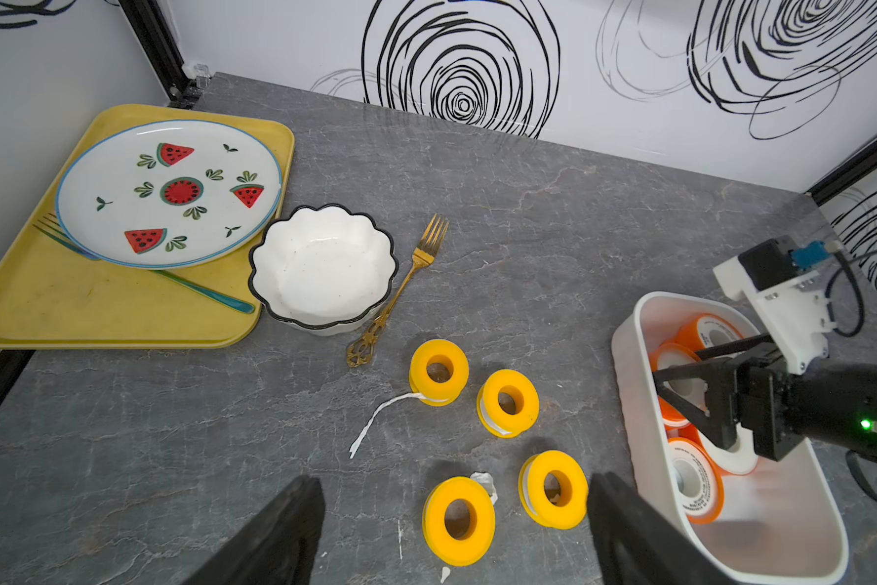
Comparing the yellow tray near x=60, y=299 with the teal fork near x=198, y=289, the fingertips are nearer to the teal fork.
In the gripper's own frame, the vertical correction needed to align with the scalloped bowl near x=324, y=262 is 4.6 cm down.
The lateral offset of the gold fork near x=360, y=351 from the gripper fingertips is 9.6 cm to the left.
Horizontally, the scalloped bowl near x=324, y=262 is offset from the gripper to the left.
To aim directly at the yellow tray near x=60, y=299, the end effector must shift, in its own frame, down.
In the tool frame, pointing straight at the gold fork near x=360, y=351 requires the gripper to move down.
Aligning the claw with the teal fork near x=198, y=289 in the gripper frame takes 25.7 cm to the left and 5.4 cm down.
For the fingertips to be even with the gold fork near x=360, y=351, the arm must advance 21.8 cm.
